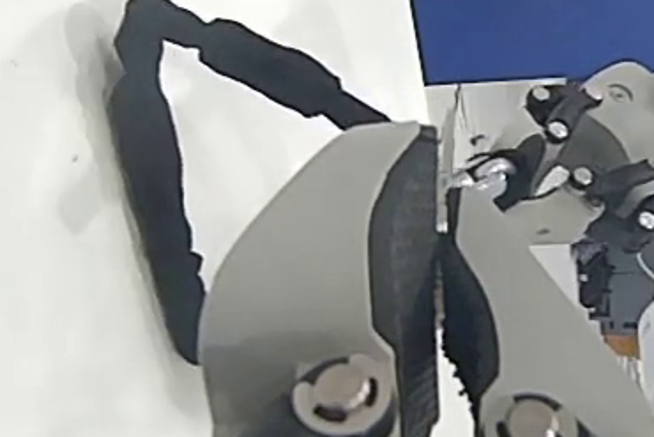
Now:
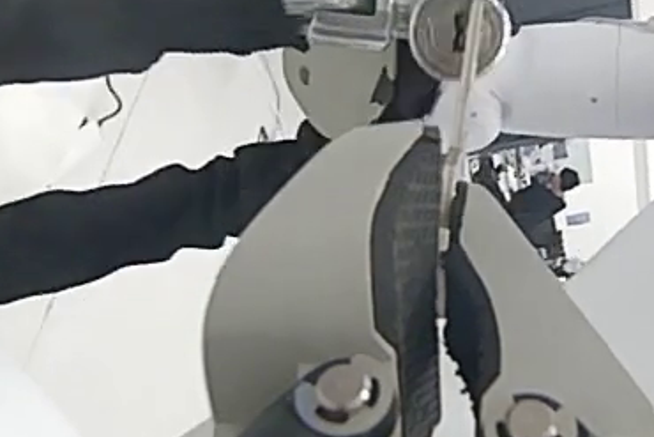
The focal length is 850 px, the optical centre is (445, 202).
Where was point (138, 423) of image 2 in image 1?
out of view
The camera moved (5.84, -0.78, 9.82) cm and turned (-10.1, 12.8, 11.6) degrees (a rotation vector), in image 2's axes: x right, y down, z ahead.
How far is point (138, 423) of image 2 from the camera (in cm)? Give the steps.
Match in image 1: out of view, so can't triangulate
Depth ≈ 177.1 cm
